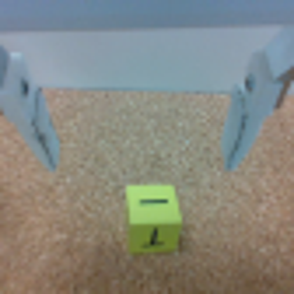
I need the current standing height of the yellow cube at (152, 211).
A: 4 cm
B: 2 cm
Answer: A
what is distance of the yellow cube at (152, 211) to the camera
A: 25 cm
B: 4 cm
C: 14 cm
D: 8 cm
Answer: A
